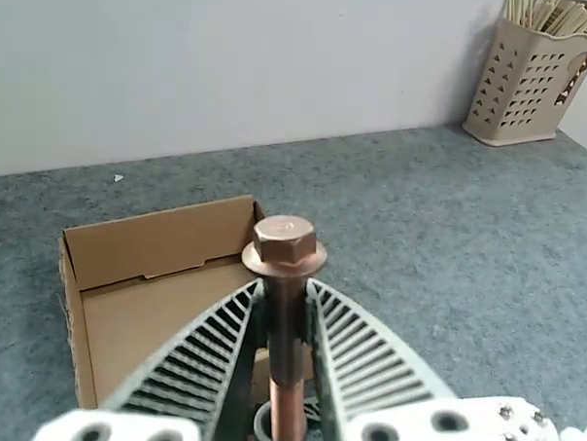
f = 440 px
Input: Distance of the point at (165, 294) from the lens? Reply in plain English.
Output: Approximately 354 mm.
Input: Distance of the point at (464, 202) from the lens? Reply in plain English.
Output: Approximately 506 mm.
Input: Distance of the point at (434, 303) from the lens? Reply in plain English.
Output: Approximately 383 mm.
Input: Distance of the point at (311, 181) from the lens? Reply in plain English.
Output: Approximately 502 mm.
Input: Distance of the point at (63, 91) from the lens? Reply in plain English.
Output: Approximately 423 mm.
